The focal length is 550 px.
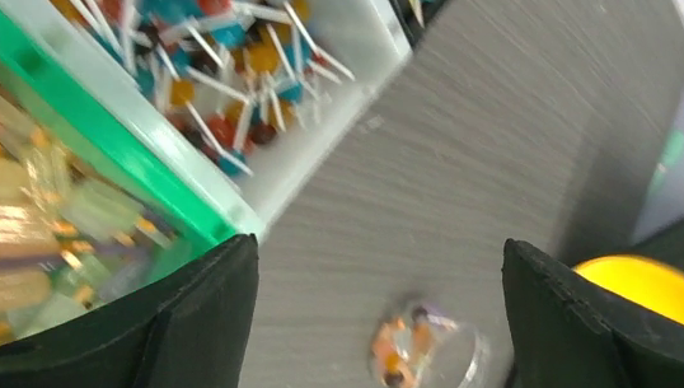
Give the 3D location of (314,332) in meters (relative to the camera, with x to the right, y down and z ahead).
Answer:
(-0.018, 0.098, 0.393)

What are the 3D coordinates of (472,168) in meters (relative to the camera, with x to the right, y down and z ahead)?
(0.115, -0.022, 0.474)

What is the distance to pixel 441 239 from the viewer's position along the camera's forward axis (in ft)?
1.545

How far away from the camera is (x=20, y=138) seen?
0.215 m

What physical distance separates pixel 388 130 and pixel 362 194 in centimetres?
4.8

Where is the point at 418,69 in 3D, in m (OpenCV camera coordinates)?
(0.056, -0.090, 0.390)

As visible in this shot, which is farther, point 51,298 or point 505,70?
point 505,70

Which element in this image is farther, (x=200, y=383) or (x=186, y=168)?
(x=186, y=168)

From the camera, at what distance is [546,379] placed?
107 mm

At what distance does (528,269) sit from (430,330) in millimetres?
351

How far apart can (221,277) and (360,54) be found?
18.2 centimetres

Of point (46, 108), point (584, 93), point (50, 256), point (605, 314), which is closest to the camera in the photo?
point (605, 314)

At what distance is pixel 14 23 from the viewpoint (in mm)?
154

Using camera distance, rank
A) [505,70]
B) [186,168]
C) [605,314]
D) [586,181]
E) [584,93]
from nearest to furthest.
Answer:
[605,314] < [186,168] < [505,70] < [584,93] < [586,181]

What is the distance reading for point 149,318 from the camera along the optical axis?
0.091 m

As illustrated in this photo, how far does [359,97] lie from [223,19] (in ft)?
0.283

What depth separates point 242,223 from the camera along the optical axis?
0.224m

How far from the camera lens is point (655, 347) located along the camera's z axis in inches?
2.76

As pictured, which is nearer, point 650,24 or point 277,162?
point 277,162

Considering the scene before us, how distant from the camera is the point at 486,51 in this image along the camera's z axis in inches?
17.29

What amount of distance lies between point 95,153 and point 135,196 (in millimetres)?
62

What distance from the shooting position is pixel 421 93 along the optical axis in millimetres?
399

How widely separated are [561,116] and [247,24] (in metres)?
0.417
